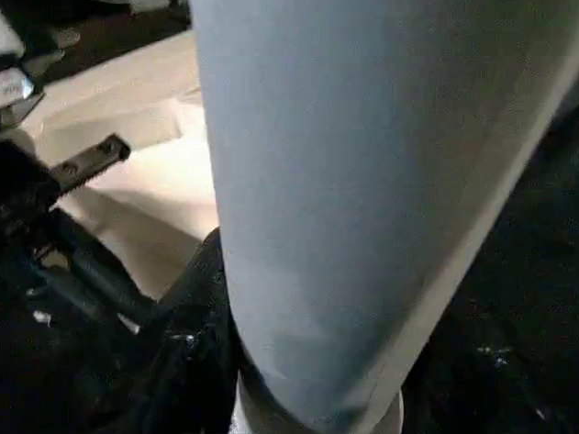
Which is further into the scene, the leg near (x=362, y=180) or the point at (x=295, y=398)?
The point at (x=295, y=398).
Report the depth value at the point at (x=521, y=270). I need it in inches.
It's roughly 8 inches from the lens.
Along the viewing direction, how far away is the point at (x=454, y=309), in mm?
Its depth is about 72 millimeters.
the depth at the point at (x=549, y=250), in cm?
Roughly 22 centimeters.
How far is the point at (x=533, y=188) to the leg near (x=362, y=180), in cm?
Just about 28 centimeters.
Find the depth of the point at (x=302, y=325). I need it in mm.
Looks like 62 millimeters.
